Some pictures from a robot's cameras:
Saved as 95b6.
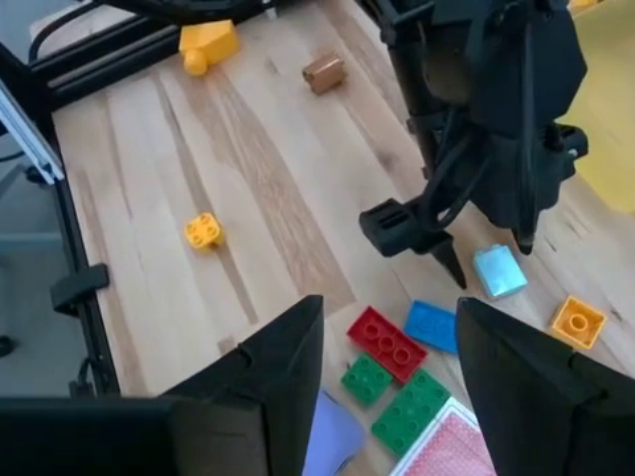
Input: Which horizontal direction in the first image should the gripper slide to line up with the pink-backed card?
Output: right
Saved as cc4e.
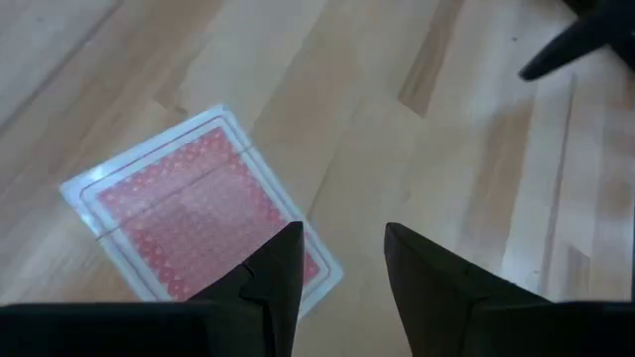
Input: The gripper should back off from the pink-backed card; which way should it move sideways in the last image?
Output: right
